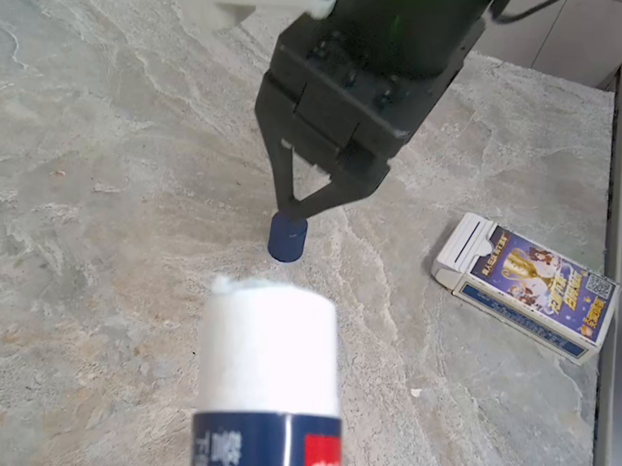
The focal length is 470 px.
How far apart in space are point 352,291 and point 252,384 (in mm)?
270

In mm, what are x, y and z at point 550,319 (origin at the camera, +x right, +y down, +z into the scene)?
(150, 55, 321)

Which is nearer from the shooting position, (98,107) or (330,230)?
(330,230)

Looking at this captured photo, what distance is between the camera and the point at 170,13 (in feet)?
1.778

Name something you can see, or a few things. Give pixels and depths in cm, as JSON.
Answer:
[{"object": "small printed card box", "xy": [535, 289], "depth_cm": 33.5}]

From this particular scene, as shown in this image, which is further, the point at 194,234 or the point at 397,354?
the point at 194,234

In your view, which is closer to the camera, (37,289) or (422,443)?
(422,443)

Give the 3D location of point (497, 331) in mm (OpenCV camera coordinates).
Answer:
(122, 65, 330)

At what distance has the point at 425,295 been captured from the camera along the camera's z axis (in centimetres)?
34.1

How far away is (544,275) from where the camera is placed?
0.344 m

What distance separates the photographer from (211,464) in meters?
0.063

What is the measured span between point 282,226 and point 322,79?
127mm

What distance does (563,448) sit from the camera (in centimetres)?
28.2

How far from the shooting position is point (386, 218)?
386 mm

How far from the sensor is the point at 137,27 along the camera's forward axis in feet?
1.688

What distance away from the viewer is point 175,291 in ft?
1.013

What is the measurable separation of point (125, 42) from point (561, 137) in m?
0.423

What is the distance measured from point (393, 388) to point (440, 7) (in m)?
0.187
